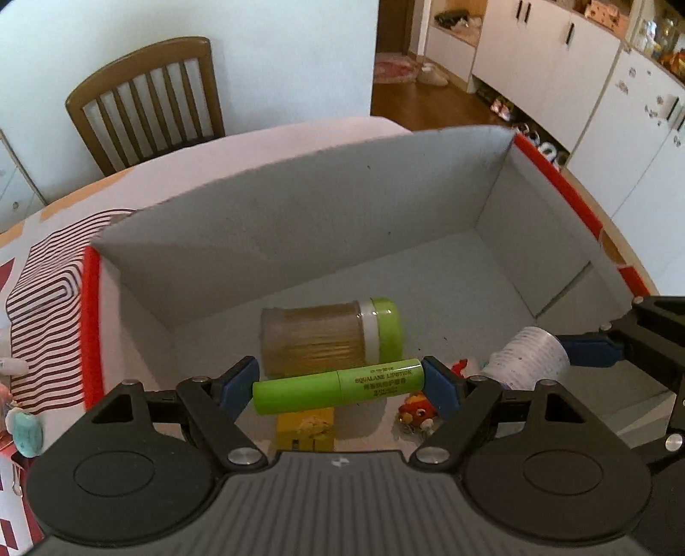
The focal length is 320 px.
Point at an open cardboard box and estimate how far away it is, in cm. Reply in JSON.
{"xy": [300, 223], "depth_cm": 18.7}
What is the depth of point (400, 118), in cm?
171.6
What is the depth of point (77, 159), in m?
0.74
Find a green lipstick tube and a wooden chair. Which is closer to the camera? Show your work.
Green lipstick tube: at (338, 385), depth: about 13.3 cm
Wooden chair: at (158, 62), depth: about 62.1 cm
Depths: 13.3 < 62.1
Closer: green lipstick tube
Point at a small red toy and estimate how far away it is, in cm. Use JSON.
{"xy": [418, 413], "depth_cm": 18.0}
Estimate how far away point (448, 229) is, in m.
0.26
